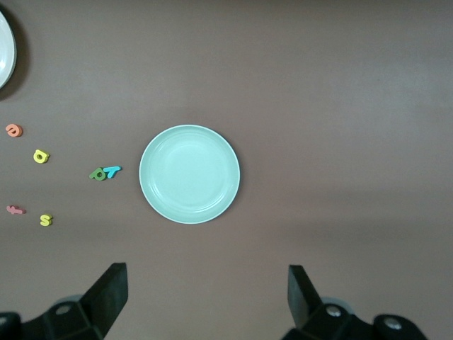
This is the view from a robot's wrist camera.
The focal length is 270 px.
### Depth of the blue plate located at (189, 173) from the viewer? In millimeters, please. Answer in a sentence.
Relative to the camera, the blue plate located at (189, 173) sits at a depth of 559 millimeters.

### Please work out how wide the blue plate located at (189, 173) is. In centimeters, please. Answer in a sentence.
The span of the blue plate located at (189, 173) from edge to edge is 19.8 centimeters.

